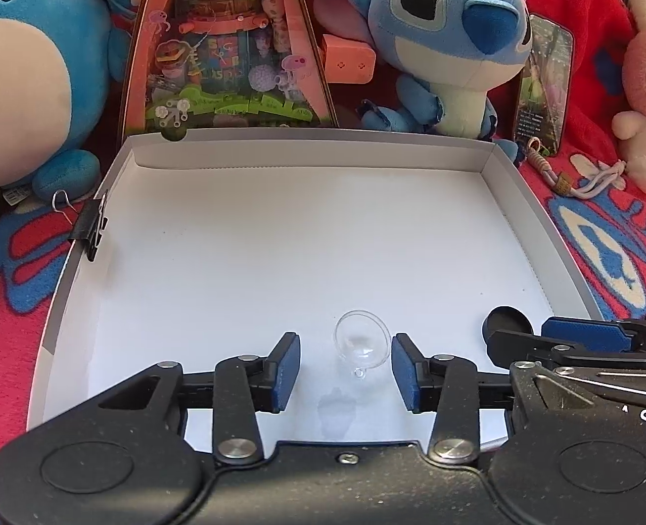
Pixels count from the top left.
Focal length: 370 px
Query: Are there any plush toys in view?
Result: Yes, there are several.
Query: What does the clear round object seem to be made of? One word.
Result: Plastic
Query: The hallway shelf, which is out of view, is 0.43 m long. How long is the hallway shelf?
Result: The hallway shelf is 0.43 m long.
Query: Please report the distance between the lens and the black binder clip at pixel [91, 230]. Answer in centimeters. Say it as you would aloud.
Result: Eighteen centimetres
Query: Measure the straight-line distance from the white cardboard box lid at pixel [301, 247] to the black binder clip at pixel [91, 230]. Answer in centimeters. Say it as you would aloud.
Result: Thirteen centimetres
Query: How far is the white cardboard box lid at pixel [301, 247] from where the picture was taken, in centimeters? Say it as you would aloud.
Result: Twenty-three centimetres
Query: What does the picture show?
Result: A black gripper with blue-padded jaws reaches toward a small clear round object in a shallow white box, with plush toys and a colorful blanket around it.
